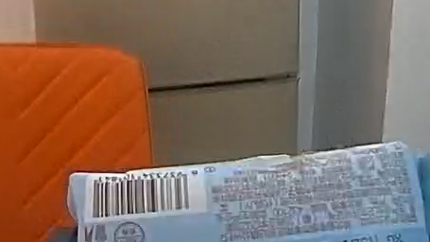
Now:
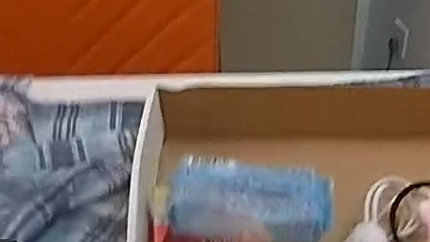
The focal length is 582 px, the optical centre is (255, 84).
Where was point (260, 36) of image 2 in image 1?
hidden
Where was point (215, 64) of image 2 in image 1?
out of view
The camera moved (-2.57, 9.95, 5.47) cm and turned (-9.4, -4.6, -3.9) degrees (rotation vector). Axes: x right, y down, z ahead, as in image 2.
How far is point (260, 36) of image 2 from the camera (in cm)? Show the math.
Same point in image 1: hidden, so can't triangulate
Depth by eye: about 117.3 cm
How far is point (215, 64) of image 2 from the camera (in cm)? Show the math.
Same point in image 1: out of view, so can't triangulate
Depth by eye: about 65.0 cm
